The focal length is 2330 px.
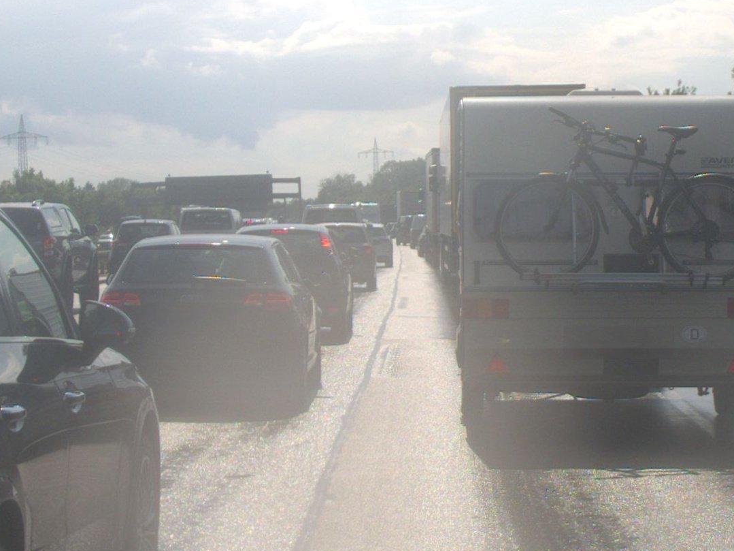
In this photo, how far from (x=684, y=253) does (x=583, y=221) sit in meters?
0.73

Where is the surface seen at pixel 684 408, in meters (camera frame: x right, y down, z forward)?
(2.15, 0.90, 15.92)

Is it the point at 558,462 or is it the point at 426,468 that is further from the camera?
the point at 558,462

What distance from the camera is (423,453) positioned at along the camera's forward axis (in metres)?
14.8

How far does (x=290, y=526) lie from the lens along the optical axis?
11627mm

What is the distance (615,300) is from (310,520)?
4.79m

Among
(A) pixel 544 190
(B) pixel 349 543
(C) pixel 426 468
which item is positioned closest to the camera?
(B) pixel 349 543

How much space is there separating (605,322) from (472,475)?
2.39 m

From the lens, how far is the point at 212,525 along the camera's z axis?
38.4 feet

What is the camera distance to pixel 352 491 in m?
12.9

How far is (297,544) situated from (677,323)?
563cm

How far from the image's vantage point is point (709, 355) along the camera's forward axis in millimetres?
15880

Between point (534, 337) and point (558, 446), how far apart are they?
75 cm

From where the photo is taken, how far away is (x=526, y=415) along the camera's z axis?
16.1 m

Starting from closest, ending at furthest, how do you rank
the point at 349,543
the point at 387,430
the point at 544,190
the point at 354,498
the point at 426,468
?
1. the point at 349,543
2. the point at 354,498
3. the point at 426,468
4. the point at 544,190
5. the point at 387,430

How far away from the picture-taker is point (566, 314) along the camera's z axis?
52.1 ft

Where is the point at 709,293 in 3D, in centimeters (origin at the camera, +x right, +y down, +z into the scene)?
(231, 12, 1580)

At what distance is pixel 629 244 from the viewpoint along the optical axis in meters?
15.9

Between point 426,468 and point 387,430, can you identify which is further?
point 387,430

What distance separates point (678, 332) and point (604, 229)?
0.86 m

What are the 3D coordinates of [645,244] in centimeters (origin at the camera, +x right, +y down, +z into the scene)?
(189, -21, 1593)

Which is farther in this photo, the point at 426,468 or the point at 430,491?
the point at 426,468

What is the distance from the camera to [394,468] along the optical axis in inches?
563
